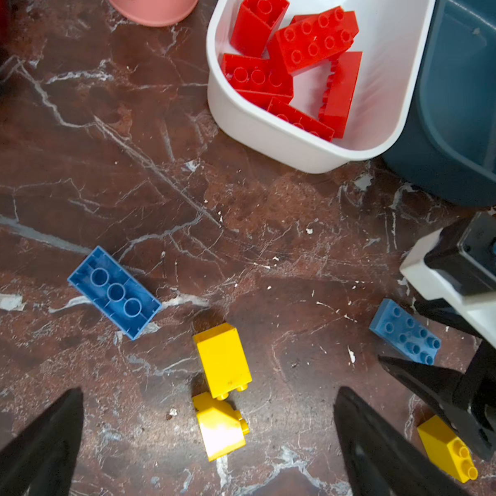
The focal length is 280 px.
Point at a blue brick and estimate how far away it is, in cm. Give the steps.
Location: (100, 277)
Edge pixels: (82, 262), (148, 322)
Apparent span = sqrt((148 - 82)^2 + (322 - 262)^2) = 89 px
Actual span: about 6.4 cm
Distance from the camera = focal length * actual span / apparent span = 280 * 6.4 / 89 = 20.1 cm
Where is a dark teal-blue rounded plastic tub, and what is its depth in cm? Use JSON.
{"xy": [486, 147], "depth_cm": 30.4}
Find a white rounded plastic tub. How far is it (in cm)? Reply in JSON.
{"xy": [392, 21], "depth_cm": 26.9}
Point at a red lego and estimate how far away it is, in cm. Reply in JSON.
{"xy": [252, 23], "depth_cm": 23.3}
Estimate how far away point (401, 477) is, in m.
0.062
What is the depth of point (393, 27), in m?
0.266
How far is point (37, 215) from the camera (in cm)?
22.3
